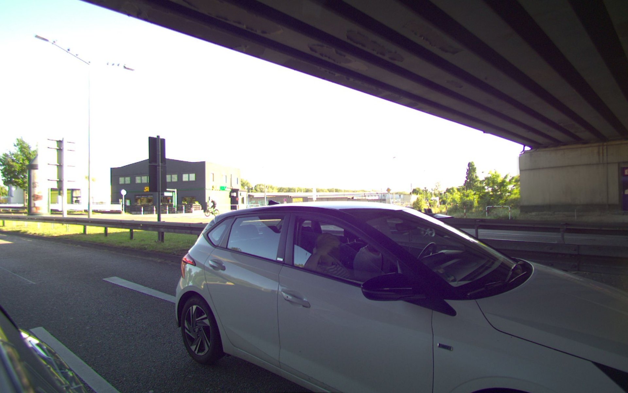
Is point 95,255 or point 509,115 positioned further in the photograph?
point 509,115

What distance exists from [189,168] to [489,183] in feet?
149

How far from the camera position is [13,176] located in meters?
43.2

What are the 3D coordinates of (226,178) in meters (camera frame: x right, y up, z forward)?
(-13.60, 2.64, 53.50)

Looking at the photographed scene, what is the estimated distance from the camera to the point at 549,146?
21.0 metres

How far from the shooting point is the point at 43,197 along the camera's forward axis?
2659 centimetres

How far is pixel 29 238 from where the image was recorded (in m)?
14.6

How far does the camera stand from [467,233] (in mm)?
2559

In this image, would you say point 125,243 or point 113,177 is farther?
point 113,177

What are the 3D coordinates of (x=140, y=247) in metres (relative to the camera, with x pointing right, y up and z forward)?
(-4.98, -1.51, 9.65)

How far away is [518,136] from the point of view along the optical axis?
18835mm

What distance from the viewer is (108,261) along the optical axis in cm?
843

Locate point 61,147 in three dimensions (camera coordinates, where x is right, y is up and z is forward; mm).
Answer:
(-15989, 2995, 21075)

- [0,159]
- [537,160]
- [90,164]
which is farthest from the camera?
[0,159]

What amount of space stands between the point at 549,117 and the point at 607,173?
801cm

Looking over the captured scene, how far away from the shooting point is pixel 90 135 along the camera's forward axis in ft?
63.3

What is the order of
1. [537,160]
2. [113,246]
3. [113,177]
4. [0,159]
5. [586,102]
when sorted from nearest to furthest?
1. [113,246]
2. [586,102]
3. [537,160]
4. [0,159]
5. [113,177]

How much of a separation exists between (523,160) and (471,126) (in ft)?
27.9

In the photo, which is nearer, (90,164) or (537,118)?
(537,118)

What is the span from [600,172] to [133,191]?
5518 centimetres

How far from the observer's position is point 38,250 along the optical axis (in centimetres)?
1083

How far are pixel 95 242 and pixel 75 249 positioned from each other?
0.64 meters

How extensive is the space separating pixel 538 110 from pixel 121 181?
55.2 meters
